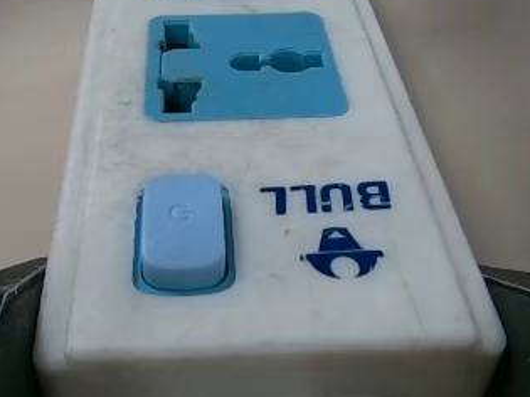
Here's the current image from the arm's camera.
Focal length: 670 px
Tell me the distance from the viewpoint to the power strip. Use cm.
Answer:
8.1 centimeters.
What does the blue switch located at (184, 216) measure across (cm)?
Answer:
It's about 1.1 centimeters across.
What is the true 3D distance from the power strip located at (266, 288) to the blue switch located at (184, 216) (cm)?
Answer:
Roughly 1.4 centimeters.
